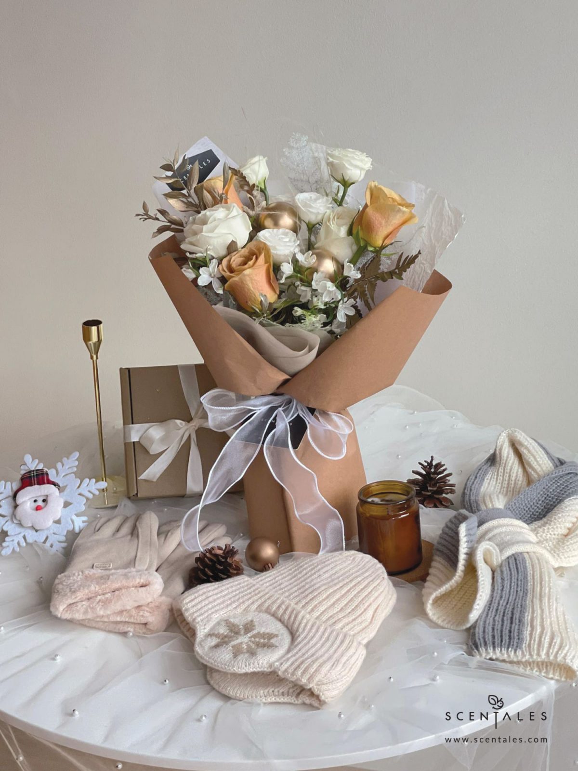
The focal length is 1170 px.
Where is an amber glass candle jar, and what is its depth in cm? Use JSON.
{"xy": [390, 525], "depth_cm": 116.2}
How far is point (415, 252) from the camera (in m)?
1.221
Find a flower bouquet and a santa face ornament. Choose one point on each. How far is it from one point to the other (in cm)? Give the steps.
Flower bouquet: at (296, 318), depth ≈ 119.5 cm
Santa face ornament: at (37, 500), depth ≈ 123.8 cm
Gap in the image plane ≈ 33.3 cm
Depth gap = 123.8 - 119.5 = 4.3 cm
Total distance = sqrt(gap in the image plane^2 + depth gap^2) = sqrt(33.3^2 + 4.3^2) = 33.6 cm
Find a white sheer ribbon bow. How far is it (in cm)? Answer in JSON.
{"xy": [277, 455], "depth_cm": 122.2}
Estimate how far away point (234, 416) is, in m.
1.228
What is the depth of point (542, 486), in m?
1.249
